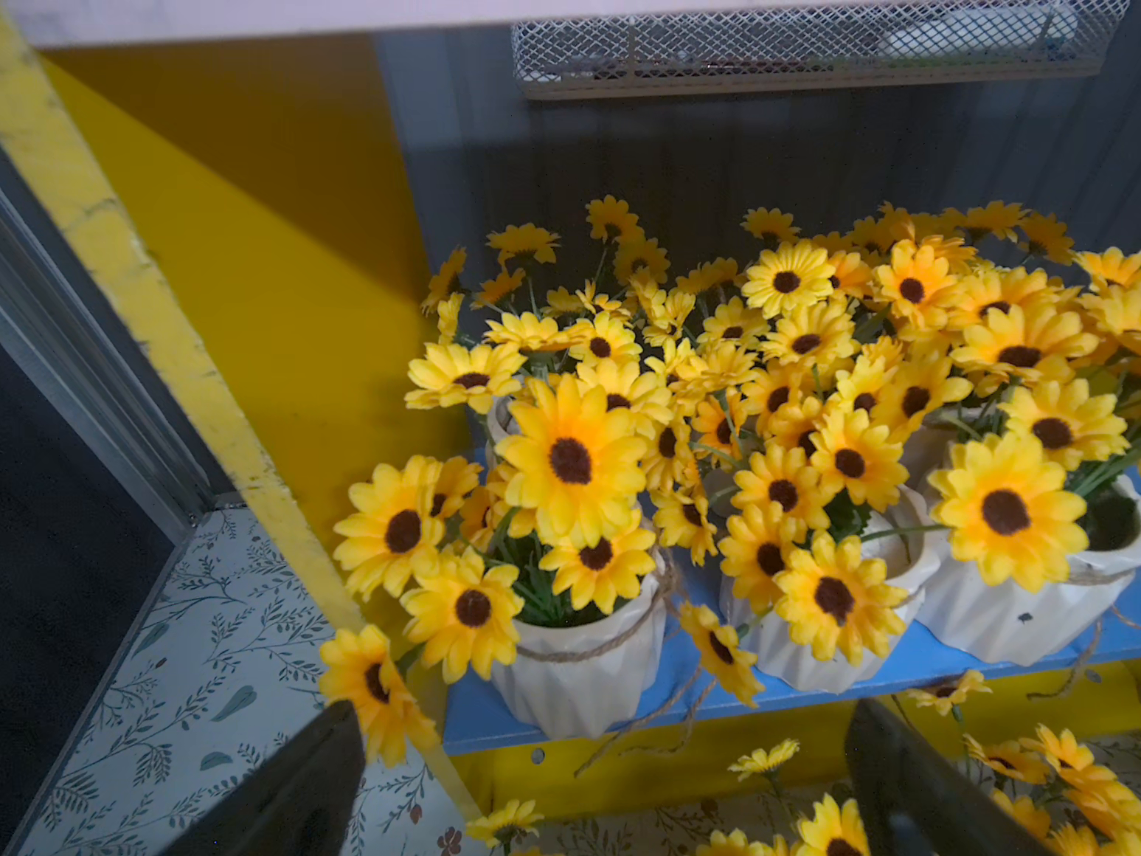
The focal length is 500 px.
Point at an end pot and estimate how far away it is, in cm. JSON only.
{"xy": [580, 674], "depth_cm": 19.8}
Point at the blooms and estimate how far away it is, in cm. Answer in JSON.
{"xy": [573, 460], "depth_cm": 11.8}
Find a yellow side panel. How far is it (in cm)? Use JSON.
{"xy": [239, 307], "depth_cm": 11.6}
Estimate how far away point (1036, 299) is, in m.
0.194
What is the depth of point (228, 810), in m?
0.067
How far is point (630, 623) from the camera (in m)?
0.198
